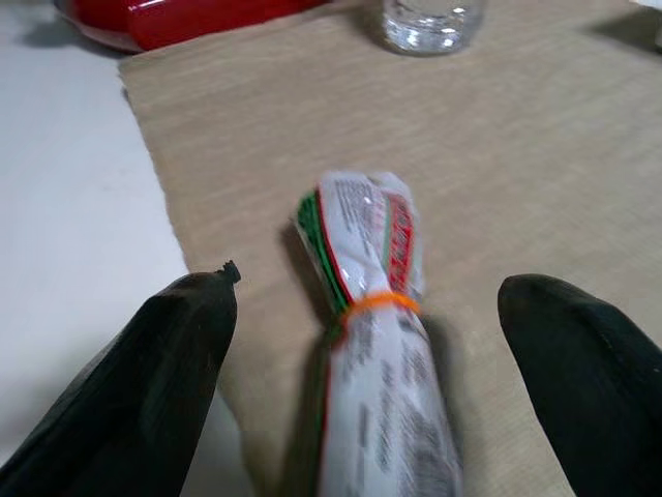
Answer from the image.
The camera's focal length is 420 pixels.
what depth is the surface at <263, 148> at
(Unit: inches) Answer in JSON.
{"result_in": 8.3}

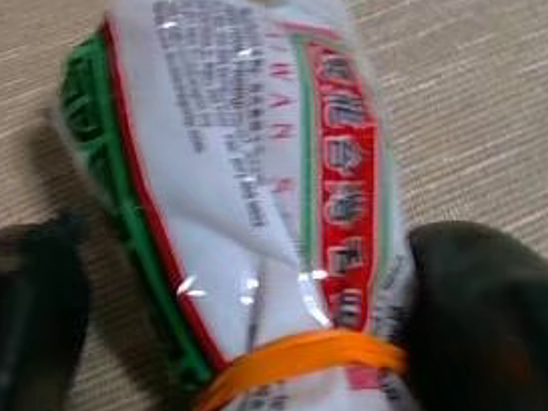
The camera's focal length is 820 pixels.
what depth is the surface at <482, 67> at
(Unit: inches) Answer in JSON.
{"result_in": 5.5}

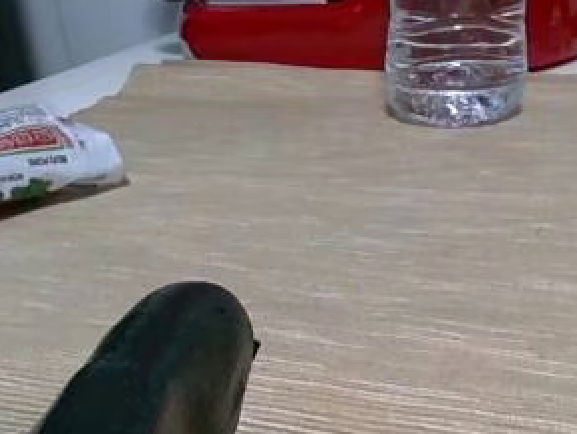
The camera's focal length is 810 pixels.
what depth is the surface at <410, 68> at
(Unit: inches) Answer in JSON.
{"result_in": 13.9}

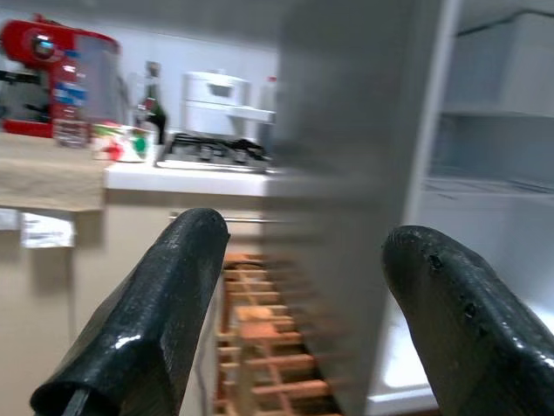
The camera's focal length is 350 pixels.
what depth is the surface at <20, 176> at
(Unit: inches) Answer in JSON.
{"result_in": 23.1}

